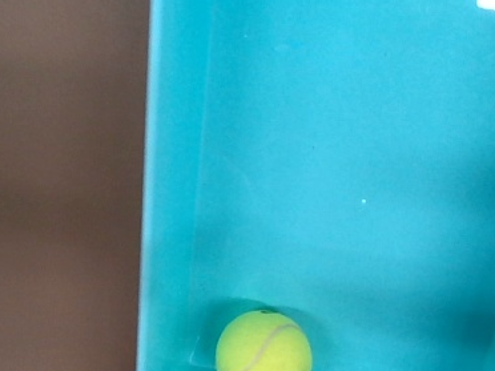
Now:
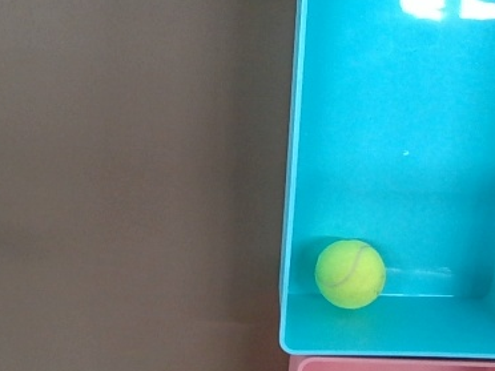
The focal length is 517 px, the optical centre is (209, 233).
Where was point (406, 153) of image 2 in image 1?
[362, 201]
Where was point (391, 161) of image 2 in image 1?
[340, 210]
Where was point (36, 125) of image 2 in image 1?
out of view
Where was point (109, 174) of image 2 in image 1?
out of view
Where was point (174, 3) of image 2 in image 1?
out of view
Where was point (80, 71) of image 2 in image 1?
out of view
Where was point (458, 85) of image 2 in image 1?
[447, 110]
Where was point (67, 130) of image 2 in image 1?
out of view
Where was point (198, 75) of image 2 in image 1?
[70, 64]
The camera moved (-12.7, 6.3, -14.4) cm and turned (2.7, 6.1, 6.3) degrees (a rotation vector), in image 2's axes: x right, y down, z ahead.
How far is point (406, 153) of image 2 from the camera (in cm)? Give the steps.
Match in image 1: (362, 201)
Lens distortion: small
Without the rotation = (362, 201) rotated by (-2.7, -6.1, -6.3) degrees = (301, 213)
Shift in x = 301 - 406 = -105 px
Pixels from centre = 301 - 209 = 92 px
Depth = (focal length * move right - pixels from centre * move ahead) / shift = (517 * (-12.7) - 92 * (-14.4)) / (-105) = (-6565.9 - (-1324.8)) / (-105) = -5241.1 / (-105) = 49.9 cm
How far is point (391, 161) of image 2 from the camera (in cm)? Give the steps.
Match in image 1: (340, 210)
Lens distortion: small
Without the rotation = (340, 210) rotated by (-2.7, -6.1, -6.3) degrees = (281, 224)
Shift in x = 281 - 391 = -110 px
Pixels from centre = 281 - 209 = 72 px
Depth = (focal length * move right - pixels from centre * move ahead) / shift = (517 * (-12.7) - 72 * (-14.4)) / (-110) = (-6565.9 - (-1036.8)) / (-110) = -5529.1 / (-110) = 50.3 cm
